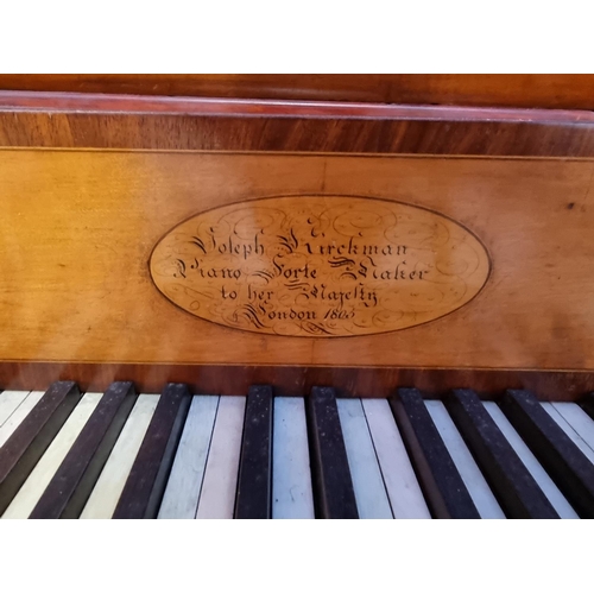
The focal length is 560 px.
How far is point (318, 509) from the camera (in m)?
0.224
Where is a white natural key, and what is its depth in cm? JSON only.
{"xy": [222, 460], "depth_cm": 24.3}
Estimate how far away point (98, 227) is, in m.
0.246
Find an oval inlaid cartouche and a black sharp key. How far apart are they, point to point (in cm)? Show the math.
Oval inlaid cartouche: pixel (318, 265), depth ≈ 25.3 cm
Black sharp key: pixel (155, 456), depth ≈ 23.8 cm
Offset across the image ≈ 10.7 cm
Depth offset = 25.3 - 23.8 = 1.5 cm
Straight-line distance = √(offset across the image² + depth offset²) = √(10.7² + 1.5²) = 10.8 cm
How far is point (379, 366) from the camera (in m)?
0.274
